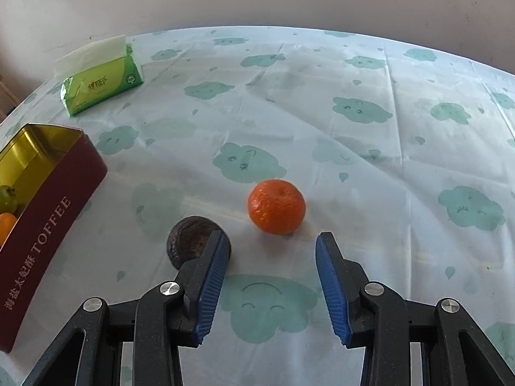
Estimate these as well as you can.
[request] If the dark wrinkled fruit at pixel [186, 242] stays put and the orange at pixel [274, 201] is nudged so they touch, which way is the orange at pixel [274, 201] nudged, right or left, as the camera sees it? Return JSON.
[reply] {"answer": "left"}
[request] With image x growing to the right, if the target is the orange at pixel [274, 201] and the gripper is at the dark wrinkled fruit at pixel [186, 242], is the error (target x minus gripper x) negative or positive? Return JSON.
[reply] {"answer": "positive"}
